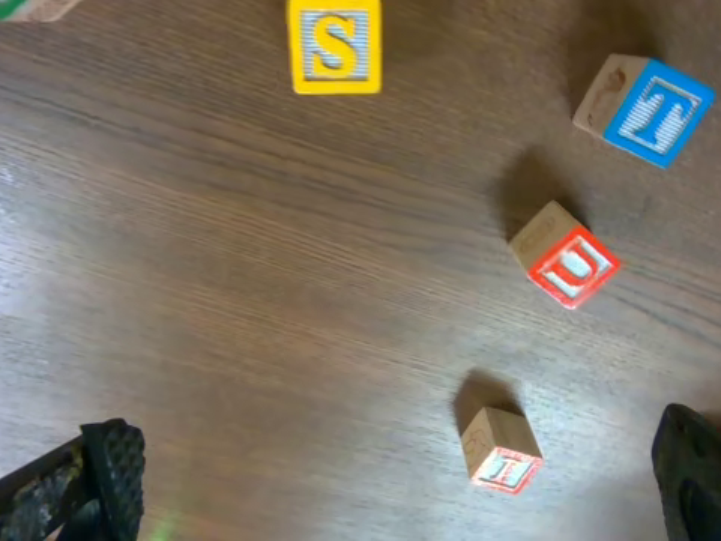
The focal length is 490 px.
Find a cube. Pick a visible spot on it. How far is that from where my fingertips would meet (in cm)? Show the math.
Where the fingertips would meet: at (378, 444), depth ~ 9.5 cm
Cube: at (645, 105), depth ~ 17.4 cm
Ahead = object depth - fingertip depth = 17.4 - 9.5 = 7.9 cm
Right of the fingertips ~ 9.5 cm
Down from the fingertips ~ -9.3 cm
Total distance = sqrt(ahead**2 + right**2 + down**2) = sqrt(7.9**2 + 9.5**2 + (-9.3)**2) = 15.5 cm
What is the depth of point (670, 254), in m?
0.236
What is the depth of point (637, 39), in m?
0.192
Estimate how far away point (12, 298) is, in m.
0.238
